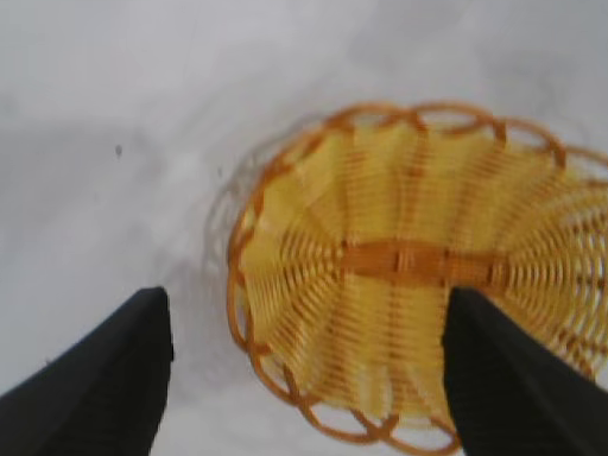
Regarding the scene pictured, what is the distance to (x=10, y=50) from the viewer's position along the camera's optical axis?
0.224 meters

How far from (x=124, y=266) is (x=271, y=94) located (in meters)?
0.089

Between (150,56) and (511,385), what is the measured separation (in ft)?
0.631

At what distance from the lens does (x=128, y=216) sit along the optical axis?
0.237m

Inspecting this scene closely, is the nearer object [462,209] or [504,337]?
[504,337]

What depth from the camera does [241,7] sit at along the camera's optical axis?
0.800ft

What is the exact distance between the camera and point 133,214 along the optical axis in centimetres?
23.8

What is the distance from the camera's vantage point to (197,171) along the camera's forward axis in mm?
243

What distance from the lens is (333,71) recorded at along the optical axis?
254 mm

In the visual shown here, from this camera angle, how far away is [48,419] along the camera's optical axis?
77 mm

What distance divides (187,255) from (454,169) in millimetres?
112

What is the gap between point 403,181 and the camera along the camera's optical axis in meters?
0.244

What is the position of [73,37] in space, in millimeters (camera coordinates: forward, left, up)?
(229, 87, 72)

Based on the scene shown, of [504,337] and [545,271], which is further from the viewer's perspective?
[545,271]

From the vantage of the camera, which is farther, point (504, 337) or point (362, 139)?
point (362, 139)

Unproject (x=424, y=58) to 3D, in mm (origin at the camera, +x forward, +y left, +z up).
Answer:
(262, -52, 73)

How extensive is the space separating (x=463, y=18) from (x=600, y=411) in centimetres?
21.9

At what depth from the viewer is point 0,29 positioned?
0.223m

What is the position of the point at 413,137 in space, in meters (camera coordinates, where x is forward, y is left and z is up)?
(0.242, -0.044, 0.036)

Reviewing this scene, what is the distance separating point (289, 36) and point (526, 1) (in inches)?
4.32

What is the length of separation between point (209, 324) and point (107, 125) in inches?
3.43
